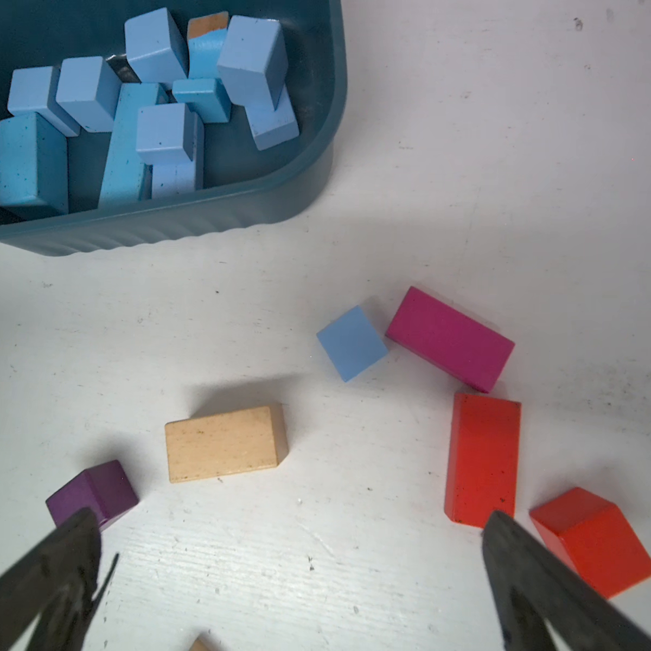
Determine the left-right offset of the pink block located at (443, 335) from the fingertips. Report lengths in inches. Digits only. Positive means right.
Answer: 3.2
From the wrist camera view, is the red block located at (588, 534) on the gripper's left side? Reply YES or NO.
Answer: NO
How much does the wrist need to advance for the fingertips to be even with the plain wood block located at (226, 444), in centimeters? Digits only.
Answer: 8.2
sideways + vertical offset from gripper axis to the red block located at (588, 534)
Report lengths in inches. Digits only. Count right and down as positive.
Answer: (5.2, 2.5)
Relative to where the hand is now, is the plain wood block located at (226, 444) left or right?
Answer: left
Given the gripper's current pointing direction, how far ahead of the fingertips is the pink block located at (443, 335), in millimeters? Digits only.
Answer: 111
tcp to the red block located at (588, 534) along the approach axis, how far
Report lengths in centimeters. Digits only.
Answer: 4.5
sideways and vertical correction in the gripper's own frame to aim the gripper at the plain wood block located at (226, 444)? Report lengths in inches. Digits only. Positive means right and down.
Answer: (-1.4, 2.0)
